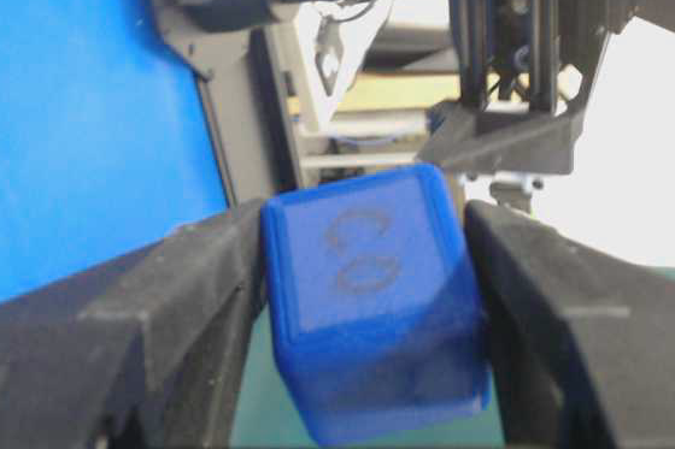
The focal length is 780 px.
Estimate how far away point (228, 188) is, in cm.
74.8
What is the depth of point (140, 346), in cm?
8.8
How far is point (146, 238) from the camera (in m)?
0.630
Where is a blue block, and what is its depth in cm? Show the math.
Position in the image: (377, 312)
Opposite edges: (344, 182), (400, 430)
Size in the image = √((400 − 344)² + (430 − 182)²) = 254 px
Actual size ≈ 4.7 cm
Distance = focal length × actual size ÷ size in the image = 780 × 4.7 ÷ 254 = 14.4 cm
